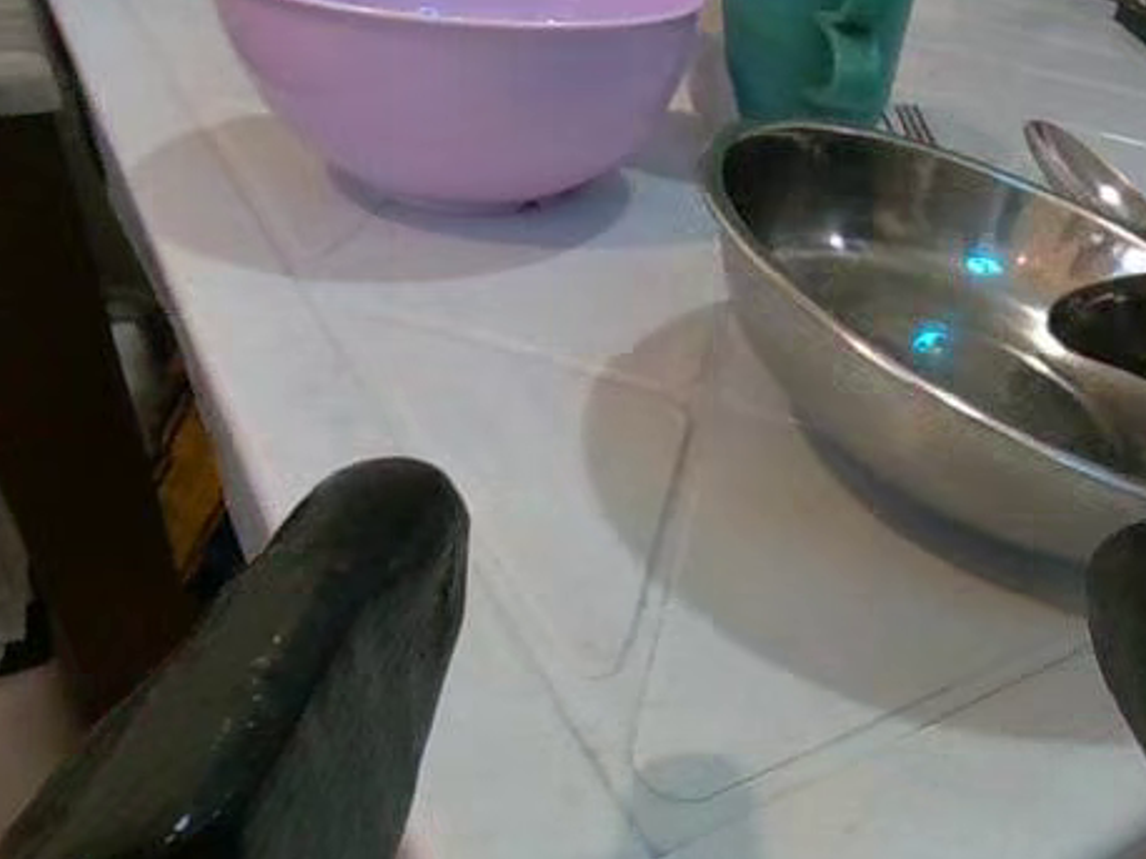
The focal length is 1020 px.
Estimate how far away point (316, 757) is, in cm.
6.4
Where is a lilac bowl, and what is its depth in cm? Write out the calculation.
Location: (466, 66)
Edge pixels: (234, 42), (674, 88)
Apparent span = √((674 − 234)² + (88 − 42)²) = 442 px
Real span ≈ 11.6 cm
Distance from the camera = focal length × real span / apparent span = 1020 × 11.6 / 442 = 26.8 cm
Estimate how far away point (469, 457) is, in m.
0.21
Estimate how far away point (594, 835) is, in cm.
14.3
